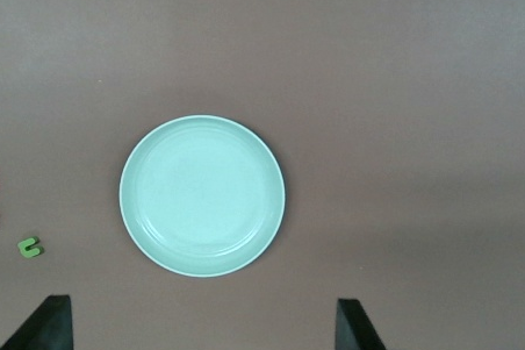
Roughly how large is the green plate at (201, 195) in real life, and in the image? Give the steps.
Actual span ≈ 20.1 cm
Edge pixels: (119, 196), (286, 196)
Span in the image = 286 - 119 = 167 px
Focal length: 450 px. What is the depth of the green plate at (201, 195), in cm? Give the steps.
Distance from the camera = focal length * actual span / span in the image = 450 * 20.1 / 167 = 54.2 cm
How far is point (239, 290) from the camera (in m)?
0.578
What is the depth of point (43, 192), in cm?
57.0
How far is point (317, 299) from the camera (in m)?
0.576
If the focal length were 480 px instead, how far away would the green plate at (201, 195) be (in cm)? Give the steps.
Distance from the camera = focal length * actual span / span in the image = 480 * 20.1 / 167 = 57.8 cm
